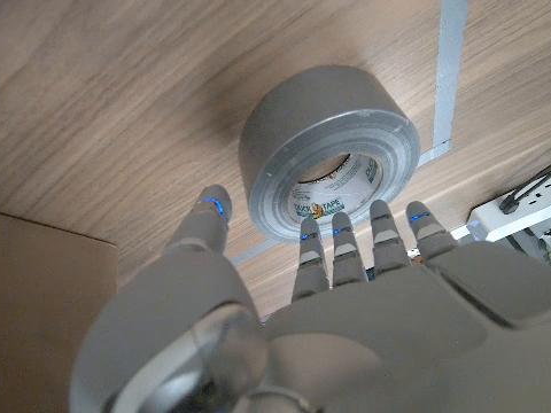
Is pixel (43, 259) nearer to the camera than the grey duct tape roll located at (326, 154), or the other way round?
(1) the grey duct tape roll located at (326, 154) (2) pixel (43, 259)
Answer: (1) the grey duct tape roll located at (326, 154)
How far away does pixel (496, 197) sit from the point where this was shot?
(1) 0.614 metres (2) 0.186 metres (3) 0.413 metres (4) 0.277 metres
Answer: (3) 0.413 metres
Report the point-to-point distance between pixel (157, 250) and the grey duct tape roll located at (326, 154).
(1) 0.582 metres (2) 0.220 metres (3) 0.358 metres
Answer: (2) 0.220 metres
What's the distance between pixel (80, 317) and pixel (121, 168)?
(1) 0.117 metres (2) 0.057 metres
Answer: (1) 0.117 metres
So how far away from us is pixel (225, 157) in this picture?
(1) 0.215 metres (2) 0.441 metres
Answer: (1) 0.215 metres
What's the distance from my viewpoint to pixel (471, 201)?
(1) 0.399 metres (2) 0.184 metres
Answer: (1) 0.399 metres
what is distance between pixel (471, 201) and pixel (225, 157)
(1) 0.207 metres (2) 0.783 metres (3) 0.403 metres
Answer: (3) 0.403 metres
